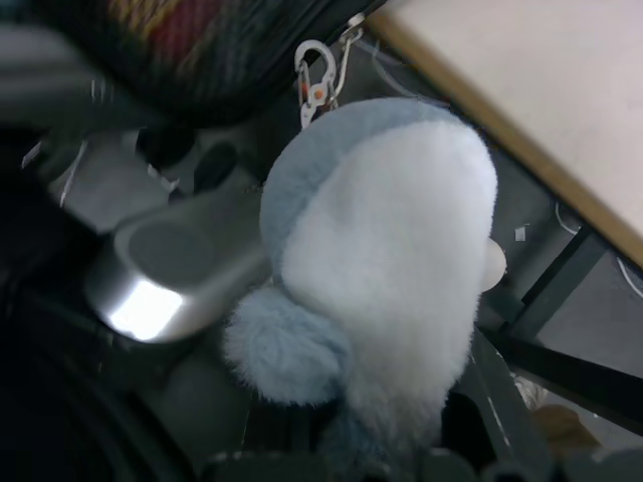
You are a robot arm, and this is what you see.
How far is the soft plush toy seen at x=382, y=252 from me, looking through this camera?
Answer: 5.9 centimetres
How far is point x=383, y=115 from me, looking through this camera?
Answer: 6.5 centimetres
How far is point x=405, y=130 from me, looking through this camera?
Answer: 6.1 centimetres
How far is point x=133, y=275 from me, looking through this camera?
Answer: 23.2 centimetres
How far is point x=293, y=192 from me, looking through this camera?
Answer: 6.7 centimetres
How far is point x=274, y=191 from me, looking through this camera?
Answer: 7.1 centimetres
